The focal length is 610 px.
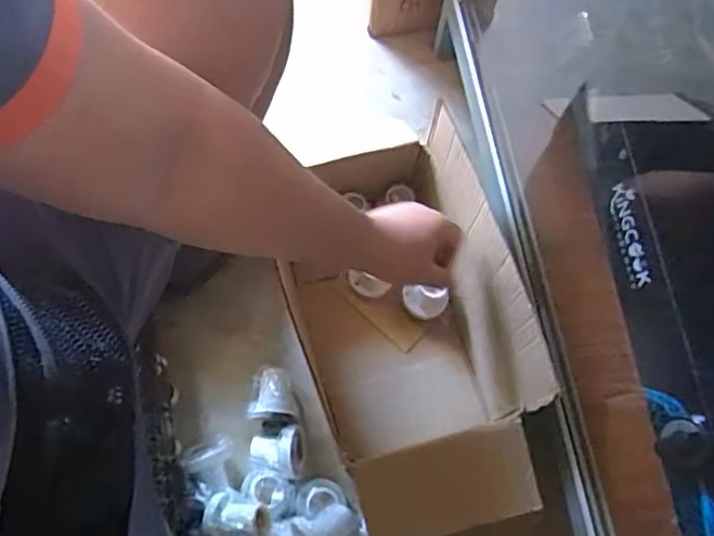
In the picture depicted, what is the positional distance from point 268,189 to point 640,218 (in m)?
0.393

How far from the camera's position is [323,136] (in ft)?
2.980

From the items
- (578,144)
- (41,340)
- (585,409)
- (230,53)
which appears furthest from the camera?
(578,144)

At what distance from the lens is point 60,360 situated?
348 mm

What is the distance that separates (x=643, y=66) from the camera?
916mm

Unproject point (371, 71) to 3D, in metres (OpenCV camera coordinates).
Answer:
(0.020, -0.287, 0.901)

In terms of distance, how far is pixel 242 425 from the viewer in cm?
73.1

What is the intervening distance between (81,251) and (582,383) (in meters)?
0.485

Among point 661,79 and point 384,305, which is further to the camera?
point 661,79

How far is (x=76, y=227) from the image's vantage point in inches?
15.49

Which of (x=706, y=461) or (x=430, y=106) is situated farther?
(x=430, y=106)

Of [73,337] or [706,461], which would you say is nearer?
[73,337]

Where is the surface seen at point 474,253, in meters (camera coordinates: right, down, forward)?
(0.126, -0.016, 0.675)

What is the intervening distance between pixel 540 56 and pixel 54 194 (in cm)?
84.1

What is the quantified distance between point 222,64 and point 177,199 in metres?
0.112

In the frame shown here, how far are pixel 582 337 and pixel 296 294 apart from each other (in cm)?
33.3

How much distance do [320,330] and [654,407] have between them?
1.224 feet

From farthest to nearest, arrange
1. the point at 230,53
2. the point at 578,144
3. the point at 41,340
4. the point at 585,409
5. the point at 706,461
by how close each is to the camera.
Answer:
the point at 578,144 → the point at 585,409 → the point at 706,461 → the point at 230,53 → the point at 41,340

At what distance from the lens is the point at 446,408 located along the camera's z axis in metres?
0.719

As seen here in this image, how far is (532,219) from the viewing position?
27.63 inches

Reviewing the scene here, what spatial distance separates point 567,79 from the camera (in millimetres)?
963

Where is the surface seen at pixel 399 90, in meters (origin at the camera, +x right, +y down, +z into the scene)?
(0.060, -0.255, 0.892)

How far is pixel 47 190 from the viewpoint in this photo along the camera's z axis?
310mm
